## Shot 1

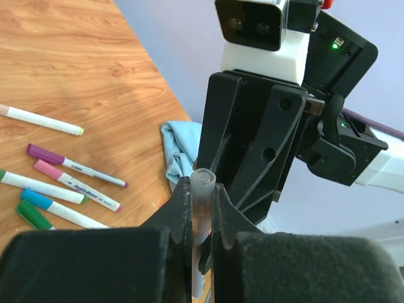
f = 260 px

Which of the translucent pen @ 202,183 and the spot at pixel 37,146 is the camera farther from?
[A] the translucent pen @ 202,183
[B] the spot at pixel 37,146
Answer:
B
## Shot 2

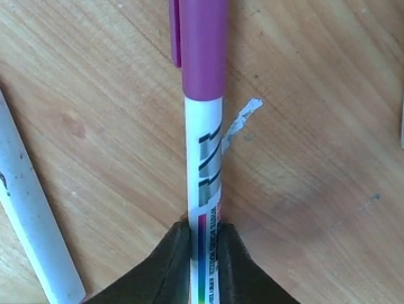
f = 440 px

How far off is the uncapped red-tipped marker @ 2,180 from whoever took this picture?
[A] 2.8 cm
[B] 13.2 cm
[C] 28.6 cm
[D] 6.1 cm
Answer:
B
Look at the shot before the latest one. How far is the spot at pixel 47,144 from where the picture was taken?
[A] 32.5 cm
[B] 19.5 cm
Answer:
A
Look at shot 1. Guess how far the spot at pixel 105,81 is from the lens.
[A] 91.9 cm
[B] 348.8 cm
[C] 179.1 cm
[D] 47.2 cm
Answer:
D
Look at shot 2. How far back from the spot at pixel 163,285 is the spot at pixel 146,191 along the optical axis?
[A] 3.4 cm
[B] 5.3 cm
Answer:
B
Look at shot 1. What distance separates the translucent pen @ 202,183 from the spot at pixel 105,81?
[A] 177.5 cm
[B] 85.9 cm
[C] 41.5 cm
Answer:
C
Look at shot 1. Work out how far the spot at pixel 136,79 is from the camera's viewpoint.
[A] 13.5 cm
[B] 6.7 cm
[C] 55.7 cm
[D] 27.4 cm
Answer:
C
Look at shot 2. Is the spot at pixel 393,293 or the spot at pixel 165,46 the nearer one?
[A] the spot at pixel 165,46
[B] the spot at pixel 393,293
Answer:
A
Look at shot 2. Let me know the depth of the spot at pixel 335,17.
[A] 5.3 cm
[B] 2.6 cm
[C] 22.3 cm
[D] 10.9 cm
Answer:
D
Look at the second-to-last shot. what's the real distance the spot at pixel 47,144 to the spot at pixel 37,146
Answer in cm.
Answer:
1.2 cm
